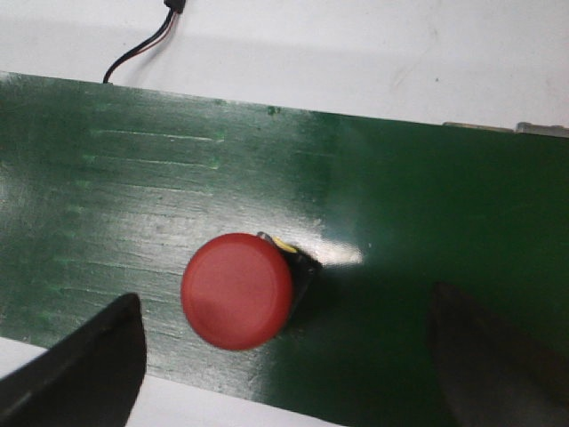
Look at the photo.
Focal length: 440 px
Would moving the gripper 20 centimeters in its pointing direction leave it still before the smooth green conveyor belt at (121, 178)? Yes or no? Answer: no
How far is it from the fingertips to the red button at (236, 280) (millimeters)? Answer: I'd put it at 26 millimeters.
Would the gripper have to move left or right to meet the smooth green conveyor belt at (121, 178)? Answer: My answer: left.
